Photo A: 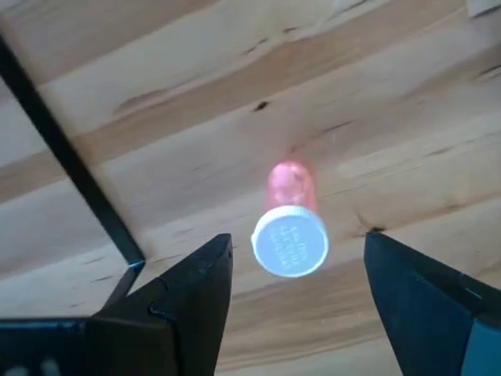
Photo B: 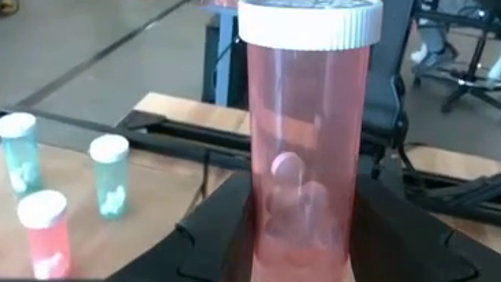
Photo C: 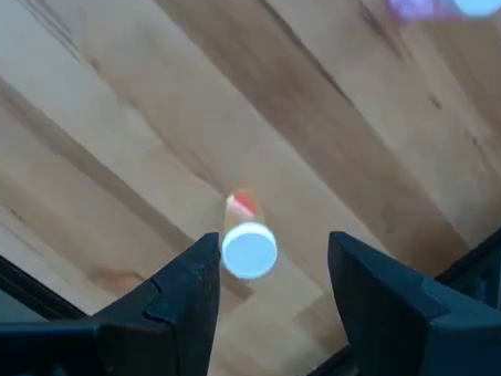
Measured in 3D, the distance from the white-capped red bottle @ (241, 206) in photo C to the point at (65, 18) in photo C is 5.4 inches.
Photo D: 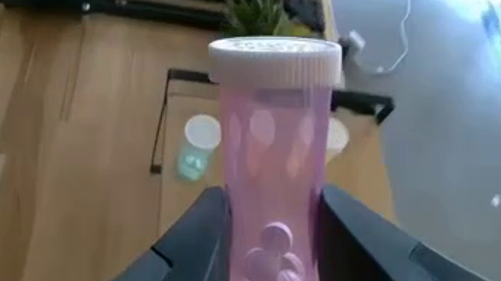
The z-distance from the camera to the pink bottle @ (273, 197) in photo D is 3.9 inches.
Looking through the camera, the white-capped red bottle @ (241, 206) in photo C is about 8.4 inches away.
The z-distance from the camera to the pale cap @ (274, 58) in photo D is 3.4 inches.
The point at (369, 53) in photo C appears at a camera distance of 8.0 inches.
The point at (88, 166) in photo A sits 7.2 inches from the camera.
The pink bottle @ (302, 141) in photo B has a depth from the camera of 3.4 inches.
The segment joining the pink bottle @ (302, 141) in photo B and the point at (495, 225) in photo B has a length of 24.6 inches.
